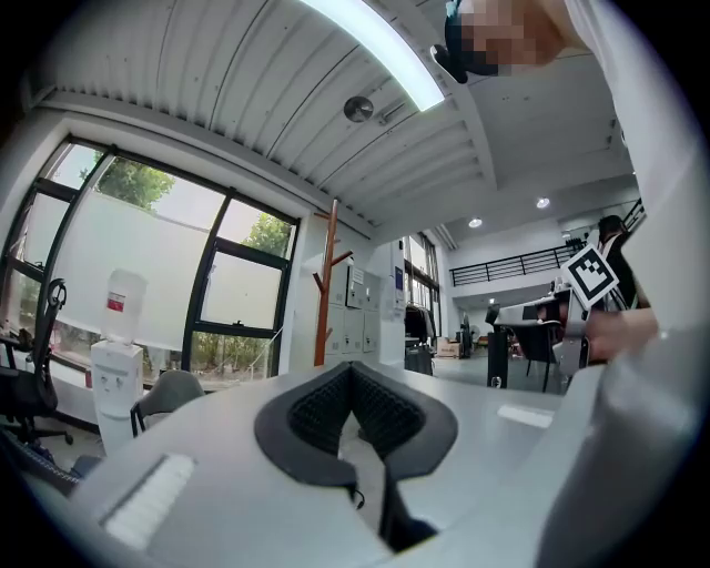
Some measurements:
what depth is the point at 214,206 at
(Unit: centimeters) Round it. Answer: 145cm
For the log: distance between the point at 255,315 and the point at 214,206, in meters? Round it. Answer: 1.31m
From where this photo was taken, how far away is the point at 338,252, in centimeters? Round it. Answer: 236cm
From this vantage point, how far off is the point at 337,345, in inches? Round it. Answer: 58in
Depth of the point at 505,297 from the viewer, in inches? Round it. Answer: 236in
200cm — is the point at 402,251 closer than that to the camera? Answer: no
